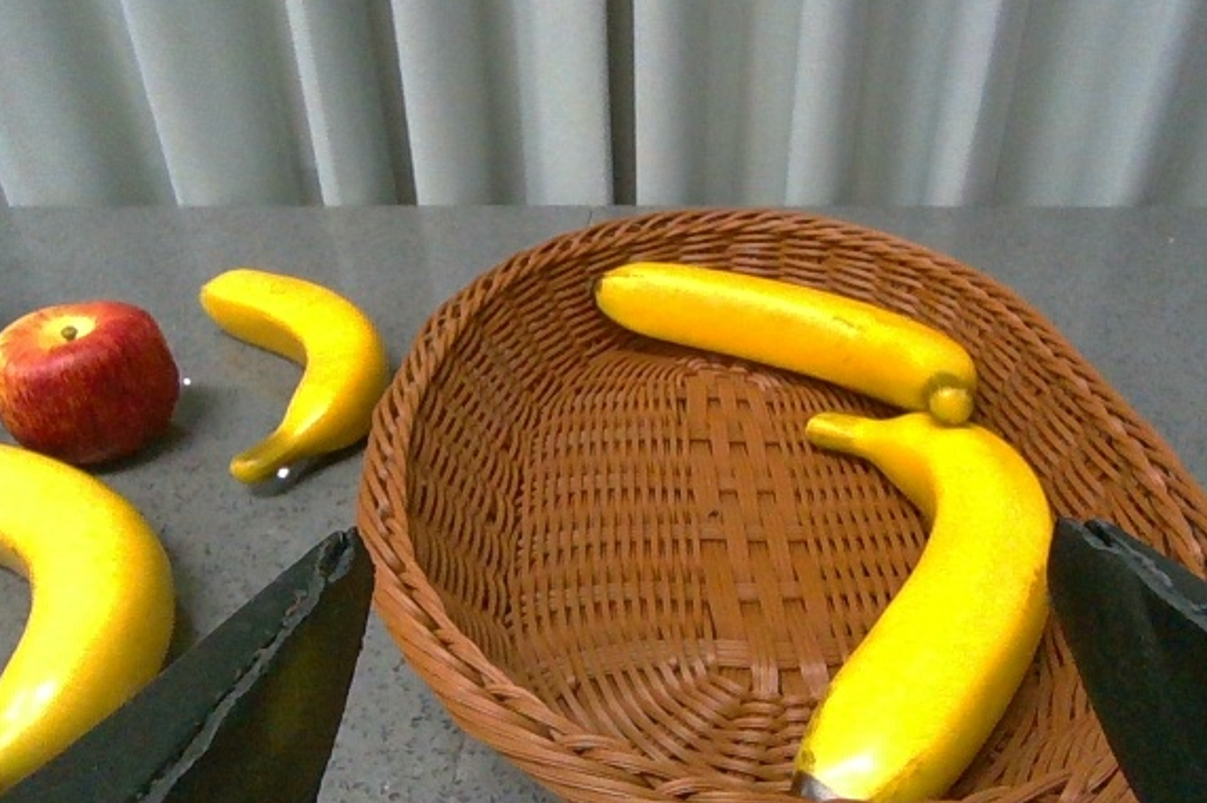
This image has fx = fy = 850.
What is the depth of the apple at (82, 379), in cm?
37.3
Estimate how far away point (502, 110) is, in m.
0.661
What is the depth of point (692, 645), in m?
0.270
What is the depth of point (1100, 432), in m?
0.284
